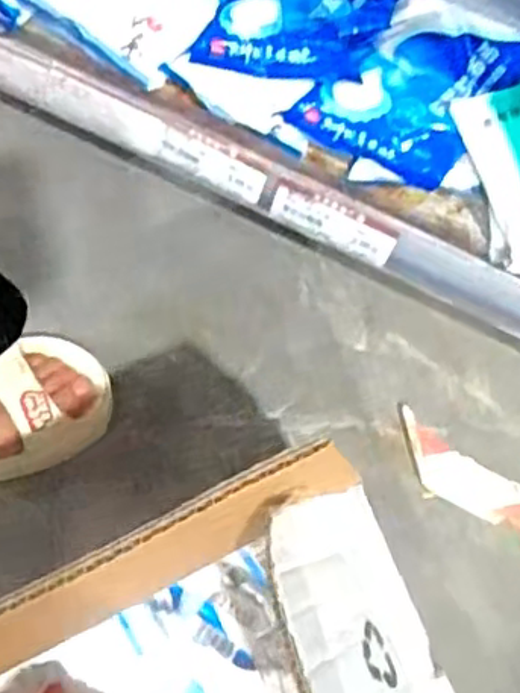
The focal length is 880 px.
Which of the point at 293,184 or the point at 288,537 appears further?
the point at 293,184

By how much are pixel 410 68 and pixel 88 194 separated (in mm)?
299

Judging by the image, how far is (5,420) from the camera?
611mm

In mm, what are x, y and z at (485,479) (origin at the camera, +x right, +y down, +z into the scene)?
(174, 104, 701)

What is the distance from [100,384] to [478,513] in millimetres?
308

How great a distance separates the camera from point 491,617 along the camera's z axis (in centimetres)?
67.5

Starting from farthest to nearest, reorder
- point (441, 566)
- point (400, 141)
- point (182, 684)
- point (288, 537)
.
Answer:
point (441, 566) > point (400, 141) > point (182, 684) > point (288, 537)

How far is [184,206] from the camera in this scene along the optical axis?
752 mm

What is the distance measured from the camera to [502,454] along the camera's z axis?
71.0 cm

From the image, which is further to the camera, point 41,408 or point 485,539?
point 485,539

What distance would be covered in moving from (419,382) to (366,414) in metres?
0.053

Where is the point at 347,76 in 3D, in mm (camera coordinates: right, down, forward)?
(58, -182, 604)

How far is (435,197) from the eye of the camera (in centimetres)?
61.5

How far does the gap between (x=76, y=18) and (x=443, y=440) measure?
1.377 ft

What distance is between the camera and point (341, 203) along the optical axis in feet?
2.039

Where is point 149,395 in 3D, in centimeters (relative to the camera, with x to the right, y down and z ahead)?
(-9.0, 3.9, 70.0)

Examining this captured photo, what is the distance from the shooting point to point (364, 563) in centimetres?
48.9

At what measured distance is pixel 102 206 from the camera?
756 mm

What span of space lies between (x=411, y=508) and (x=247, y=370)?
16.7 cm

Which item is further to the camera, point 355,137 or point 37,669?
point 355,137

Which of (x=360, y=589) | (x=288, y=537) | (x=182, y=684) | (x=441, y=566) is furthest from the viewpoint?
(x=441, y=566)

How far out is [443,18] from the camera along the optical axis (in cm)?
60.4

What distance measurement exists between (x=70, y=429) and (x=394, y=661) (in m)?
0.298
